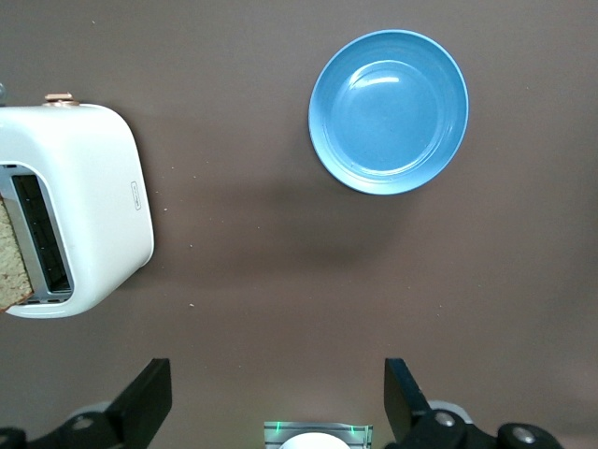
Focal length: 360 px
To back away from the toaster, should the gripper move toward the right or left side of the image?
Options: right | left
right
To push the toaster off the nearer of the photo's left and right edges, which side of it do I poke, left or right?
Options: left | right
right
